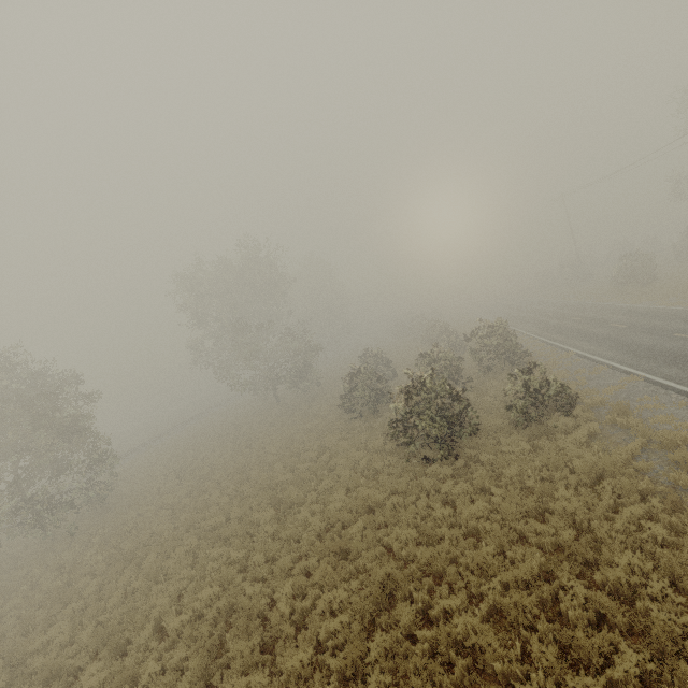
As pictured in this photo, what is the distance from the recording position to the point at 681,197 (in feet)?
103

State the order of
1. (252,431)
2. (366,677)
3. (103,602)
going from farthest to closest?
(252,431)
(103,602)
(366,677)

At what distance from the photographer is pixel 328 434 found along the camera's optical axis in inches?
845

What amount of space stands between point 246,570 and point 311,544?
7.89 ft

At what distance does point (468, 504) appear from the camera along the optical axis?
10703mm

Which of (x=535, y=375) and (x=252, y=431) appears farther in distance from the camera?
(x=252, y=431)

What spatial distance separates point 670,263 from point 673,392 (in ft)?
113

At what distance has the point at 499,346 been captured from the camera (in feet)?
71.6

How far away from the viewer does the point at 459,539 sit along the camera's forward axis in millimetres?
9422

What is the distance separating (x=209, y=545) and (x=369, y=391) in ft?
39.2

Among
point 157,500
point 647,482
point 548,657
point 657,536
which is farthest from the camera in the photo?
point 157,500

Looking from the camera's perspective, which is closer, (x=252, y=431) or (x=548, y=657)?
(x=548, y=657)

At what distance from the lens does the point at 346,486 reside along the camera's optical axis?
1482 cm

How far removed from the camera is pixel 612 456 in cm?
1009

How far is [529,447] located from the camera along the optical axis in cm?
1224

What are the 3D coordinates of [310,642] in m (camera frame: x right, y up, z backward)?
(-0.80, -7.03, -8.11)

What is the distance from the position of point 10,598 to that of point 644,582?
23617mm

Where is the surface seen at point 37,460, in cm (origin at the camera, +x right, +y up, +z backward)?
(-1860, -707, -2084)

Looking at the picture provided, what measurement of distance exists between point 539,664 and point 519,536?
3.75 metres

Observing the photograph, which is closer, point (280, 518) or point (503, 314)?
point (280, 518)

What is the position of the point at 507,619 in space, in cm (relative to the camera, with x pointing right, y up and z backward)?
(324, -544, -679)
